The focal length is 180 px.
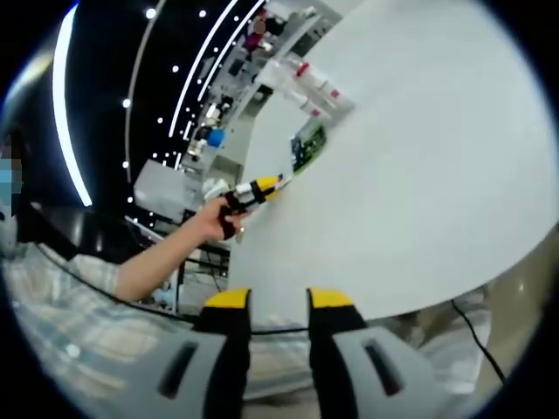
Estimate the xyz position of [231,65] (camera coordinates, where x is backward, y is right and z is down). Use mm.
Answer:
(-3765, -1309, -3943)

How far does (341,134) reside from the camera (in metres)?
0.315

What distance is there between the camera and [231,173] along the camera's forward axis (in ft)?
11.992

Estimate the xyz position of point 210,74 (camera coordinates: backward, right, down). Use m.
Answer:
(-3.884, -1.966, -3.788)

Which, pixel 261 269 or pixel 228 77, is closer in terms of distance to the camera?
pixel 261 269

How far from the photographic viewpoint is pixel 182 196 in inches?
156.48

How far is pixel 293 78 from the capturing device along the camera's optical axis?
0.985 ft

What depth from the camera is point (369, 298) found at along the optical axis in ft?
0.569

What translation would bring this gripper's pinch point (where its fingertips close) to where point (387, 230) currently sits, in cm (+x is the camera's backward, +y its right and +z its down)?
(-5.9, 11.5, -2.9)

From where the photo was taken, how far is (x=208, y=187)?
435mm

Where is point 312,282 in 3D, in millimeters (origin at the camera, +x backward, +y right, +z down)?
(-261, 50, 113)

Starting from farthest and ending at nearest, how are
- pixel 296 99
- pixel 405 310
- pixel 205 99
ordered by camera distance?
1. pixel 205 99
2. pixel 296 99
3. pixel 405 310

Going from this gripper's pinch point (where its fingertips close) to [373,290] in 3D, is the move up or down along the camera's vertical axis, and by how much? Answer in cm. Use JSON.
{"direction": "down", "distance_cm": 3.8}

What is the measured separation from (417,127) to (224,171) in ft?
12.210

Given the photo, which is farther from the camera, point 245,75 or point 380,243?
point 245,75

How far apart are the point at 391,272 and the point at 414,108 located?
0.229 metres

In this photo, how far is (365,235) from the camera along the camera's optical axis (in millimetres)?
212

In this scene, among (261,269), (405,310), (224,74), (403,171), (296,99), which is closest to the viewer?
(405,310)

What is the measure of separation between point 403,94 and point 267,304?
1.510 ft

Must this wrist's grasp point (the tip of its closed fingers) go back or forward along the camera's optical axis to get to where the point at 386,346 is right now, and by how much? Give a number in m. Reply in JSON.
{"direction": "back", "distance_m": 0.084}

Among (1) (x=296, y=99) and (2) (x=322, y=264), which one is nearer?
(2) (x=322, y=264)

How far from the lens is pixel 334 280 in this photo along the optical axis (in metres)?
0.228

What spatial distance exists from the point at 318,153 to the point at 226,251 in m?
0.732

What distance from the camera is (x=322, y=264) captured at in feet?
0.844

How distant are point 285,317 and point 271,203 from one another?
11.07 inches

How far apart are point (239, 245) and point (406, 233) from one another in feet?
1.616

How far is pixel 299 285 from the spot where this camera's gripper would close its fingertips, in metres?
0.173
